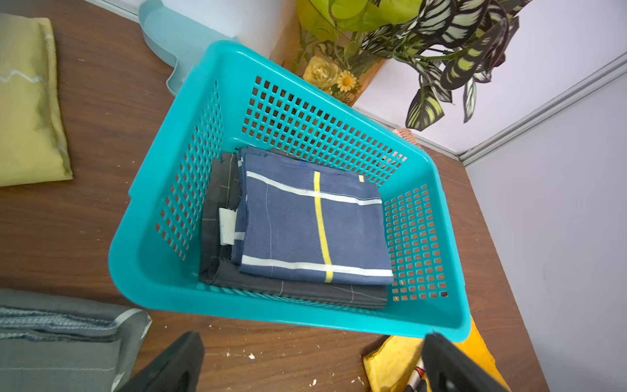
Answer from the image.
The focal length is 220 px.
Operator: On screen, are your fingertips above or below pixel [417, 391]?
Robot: above
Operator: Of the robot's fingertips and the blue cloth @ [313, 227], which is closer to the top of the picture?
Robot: the blue cloth @ [313, 227]
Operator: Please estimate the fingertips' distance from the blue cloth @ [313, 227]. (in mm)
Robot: about 193 mm
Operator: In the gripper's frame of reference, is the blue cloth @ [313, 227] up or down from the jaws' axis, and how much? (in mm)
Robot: down 69 mm
